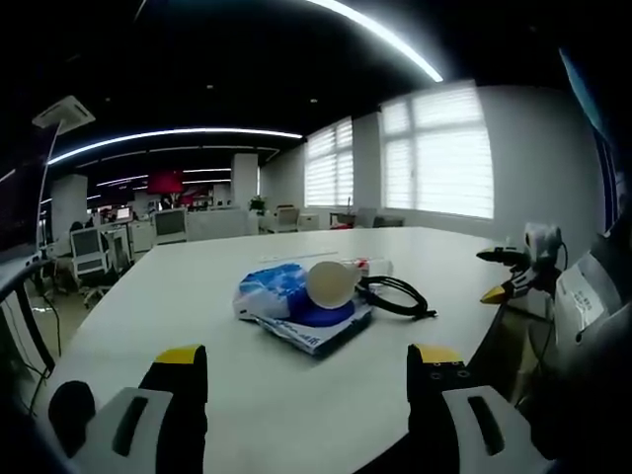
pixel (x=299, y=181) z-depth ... 17 ft
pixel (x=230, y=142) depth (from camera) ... 15 ft
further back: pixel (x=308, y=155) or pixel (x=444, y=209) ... pixel (x=308, y=155)
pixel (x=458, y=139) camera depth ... 6 ft
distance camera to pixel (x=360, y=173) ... 11 ft
